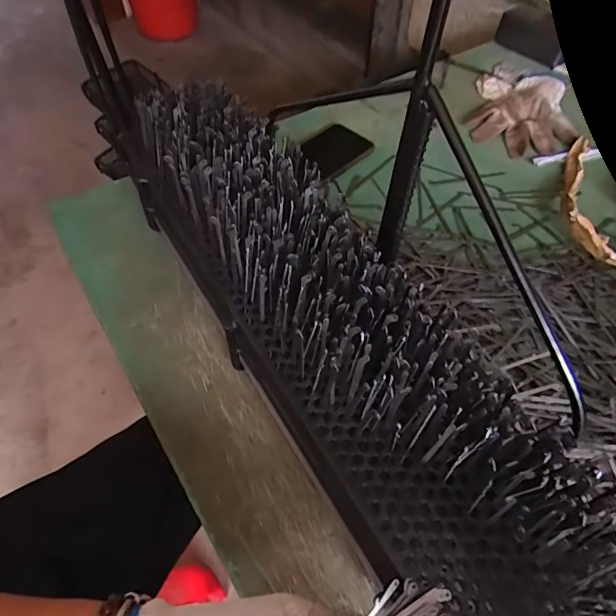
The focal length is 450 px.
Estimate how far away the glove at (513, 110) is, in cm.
68.5
